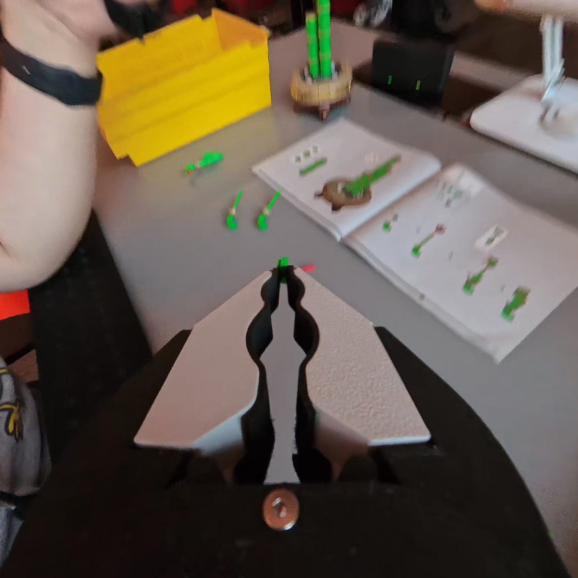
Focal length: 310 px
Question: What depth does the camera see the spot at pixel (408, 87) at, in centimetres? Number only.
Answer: 51.7

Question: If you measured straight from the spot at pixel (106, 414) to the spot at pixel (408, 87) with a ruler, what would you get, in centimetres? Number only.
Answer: 62.5

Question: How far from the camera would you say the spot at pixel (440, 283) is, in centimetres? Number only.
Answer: 30.3

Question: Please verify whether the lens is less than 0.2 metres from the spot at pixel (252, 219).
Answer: No.

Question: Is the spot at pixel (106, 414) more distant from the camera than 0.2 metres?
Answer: No.

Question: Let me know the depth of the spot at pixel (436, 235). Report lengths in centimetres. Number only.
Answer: 33.5

